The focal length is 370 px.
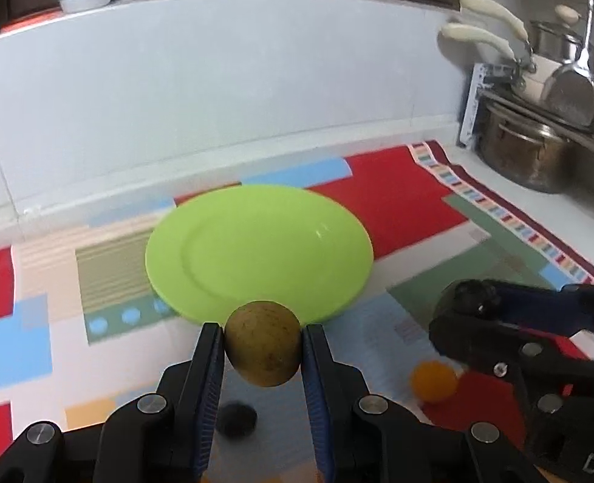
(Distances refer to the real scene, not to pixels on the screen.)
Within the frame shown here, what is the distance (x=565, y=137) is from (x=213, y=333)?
23.73 inches

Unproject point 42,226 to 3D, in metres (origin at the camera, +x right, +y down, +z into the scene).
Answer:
(-0.283, -0.016, 0.348)

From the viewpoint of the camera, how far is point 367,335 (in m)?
0.300

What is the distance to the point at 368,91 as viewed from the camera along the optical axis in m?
0.502

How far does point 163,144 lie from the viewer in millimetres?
394

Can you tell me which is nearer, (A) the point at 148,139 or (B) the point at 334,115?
(A) the point at 148,139

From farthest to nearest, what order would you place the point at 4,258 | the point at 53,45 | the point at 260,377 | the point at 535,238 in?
the point at 535,238 → the point at 4,258 → the point at 53,45 → the point at 260,377

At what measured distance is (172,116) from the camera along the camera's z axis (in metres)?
0.382

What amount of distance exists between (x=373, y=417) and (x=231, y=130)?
407mm

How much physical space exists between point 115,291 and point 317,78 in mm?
349

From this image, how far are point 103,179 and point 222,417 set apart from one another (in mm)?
299

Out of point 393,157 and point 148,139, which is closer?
point 148,139

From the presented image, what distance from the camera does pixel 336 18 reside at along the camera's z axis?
40.9cm

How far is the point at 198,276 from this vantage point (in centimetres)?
33.5

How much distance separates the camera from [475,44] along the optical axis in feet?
1.811

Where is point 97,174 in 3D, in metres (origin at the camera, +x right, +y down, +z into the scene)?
(-0.222, -0.076, 0.371)

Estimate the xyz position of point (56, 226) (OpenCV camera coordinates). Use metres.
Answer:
(-0.269, -0.016, 0.357)

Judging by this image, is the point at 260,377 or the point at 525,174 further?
the point at 525,174

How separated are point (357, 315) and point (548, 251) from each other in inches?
11.61

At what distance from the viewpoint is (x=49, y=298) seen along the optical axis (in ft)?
0.992

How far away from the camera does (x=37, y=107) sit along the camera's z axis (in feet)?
0.961

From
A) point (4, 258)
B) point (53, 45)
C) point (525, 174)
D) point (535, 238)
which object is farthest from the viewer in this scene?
point (525, 174)

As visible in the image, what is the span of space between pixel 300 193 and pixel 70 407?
328 millimetres
